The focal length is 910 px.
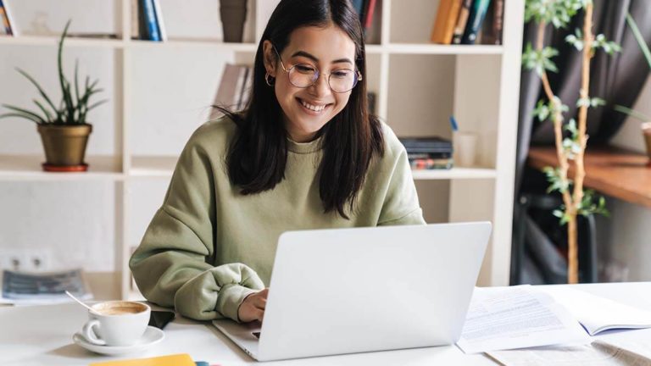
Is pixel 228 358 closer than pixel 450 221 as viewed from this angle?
Yes

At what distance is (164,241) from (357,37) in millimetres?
537

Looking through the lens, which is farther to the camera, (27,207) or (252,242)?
(27,207)

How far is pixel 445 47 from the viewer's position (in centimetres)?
287

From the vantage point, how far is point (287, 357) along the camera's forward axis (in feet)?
4.35

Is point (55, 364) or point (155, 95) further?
point (155, 95)

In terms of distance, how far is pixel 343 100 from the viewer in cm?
174

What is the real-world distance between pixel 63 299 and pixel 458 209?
139cm

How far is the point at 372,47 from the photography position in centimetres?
280

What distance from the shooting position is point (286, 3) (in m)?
1.75

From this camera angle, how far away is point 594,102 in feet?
10.6

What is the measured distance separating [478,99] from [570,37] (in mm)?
409

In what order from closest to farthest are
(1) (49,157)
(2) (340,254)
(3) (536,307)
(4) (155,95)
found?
1. (2) (340,254)
2. (3) (536,307)
3. (1) (49,157)
4. (4) (155,95)

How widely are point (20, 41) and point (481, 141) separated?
59.1 inches

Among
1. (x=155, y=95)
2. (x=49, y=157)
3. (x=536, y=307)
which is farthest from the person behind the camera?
(x=155, y=95)

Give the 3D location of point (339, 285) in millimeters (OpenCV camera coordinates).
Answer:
(20, 144, 1276)

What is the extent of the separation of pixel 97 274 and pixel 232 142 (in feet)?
4.66

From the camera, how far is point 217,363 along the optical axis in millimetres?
1309

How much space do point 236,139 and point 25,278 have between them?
4.56 feet

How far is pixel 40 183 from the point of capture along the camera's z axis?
3281mm

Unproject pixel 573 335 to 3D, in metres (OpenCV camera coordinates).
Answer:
(0.40, 0.25, 1.48)

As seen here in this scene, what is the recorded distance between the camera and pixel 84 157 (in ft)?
9.05

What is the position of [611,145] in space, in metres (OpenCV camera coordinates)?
(1.14, -0.15, 3.64)
